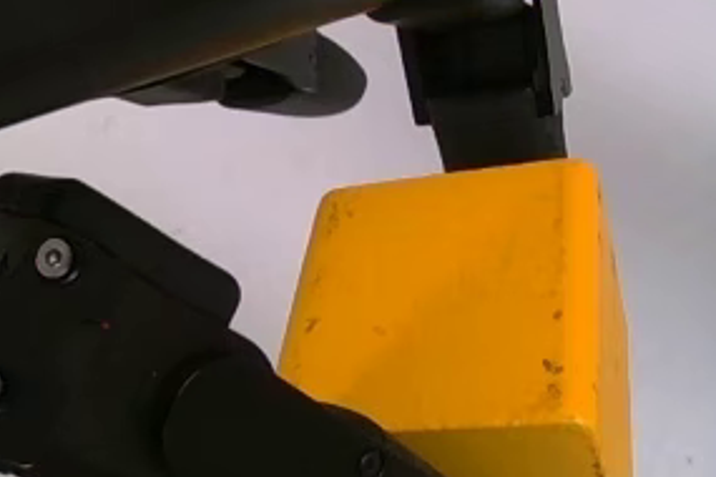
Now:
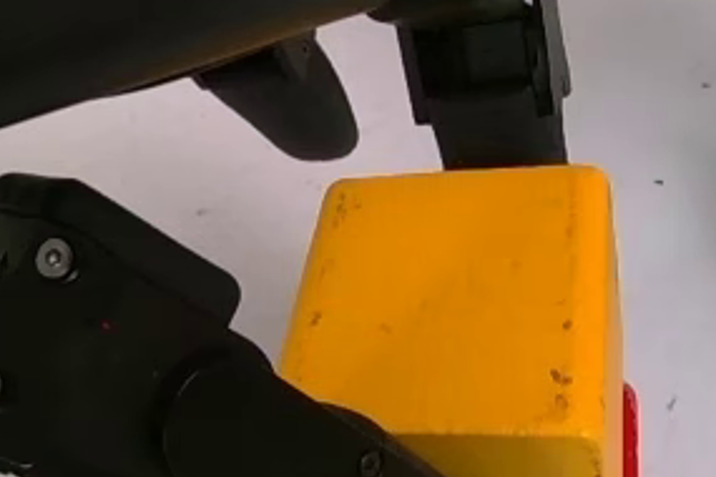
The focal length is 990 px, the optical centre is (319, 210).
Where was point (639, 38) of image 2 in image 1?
out of view
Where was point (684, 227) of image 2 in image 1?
out of view
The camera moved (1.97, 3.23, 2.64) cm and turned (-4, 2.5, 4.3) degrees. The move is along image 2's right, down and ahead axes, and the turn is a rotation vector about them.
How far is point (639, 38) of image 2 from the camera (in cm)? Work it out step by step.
In image 1: out of view, so can't triangulate
Depth by eye ≈ 31.7 cm
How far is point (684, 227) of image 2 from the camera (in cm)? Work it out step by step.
In image 1: out of view, so can't triangulate
Depth by eye ≈ 27.3 cm
